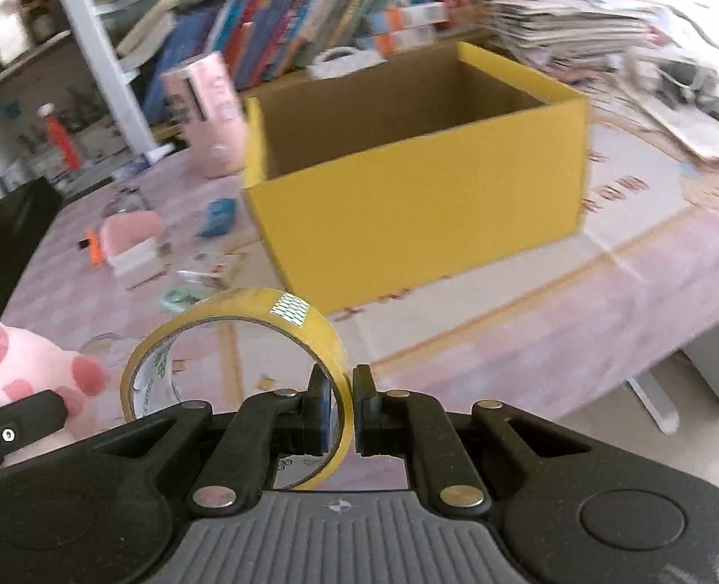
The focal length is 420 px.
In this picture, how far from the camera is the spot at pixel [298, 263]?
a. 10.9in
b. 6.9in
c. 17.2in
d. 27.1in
a
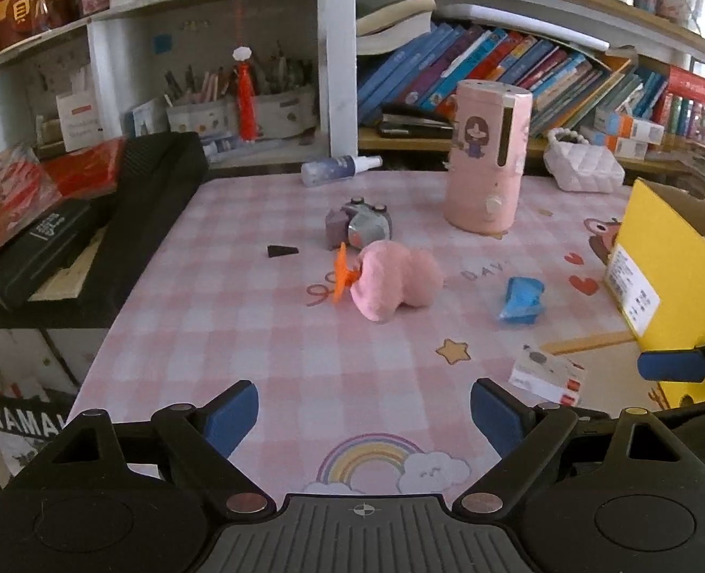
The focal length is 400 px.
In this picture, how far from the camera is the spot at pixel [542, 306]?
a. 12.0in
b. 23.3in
a
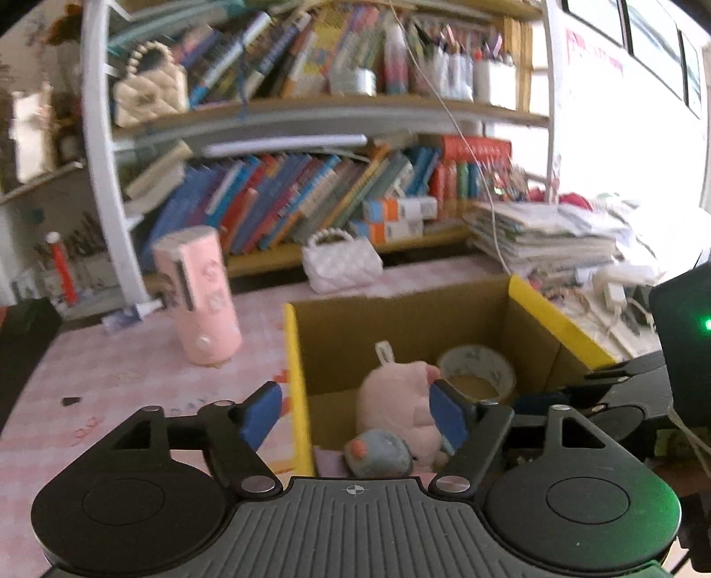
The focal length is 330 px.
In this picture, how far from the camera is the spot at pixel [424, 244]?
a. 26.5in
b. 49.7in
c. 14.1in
a
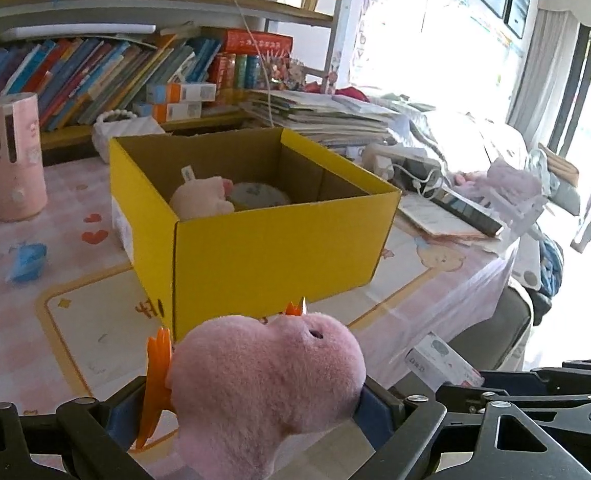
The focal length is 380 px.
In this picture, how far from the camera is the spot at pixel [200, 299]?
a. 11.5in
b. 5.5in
a
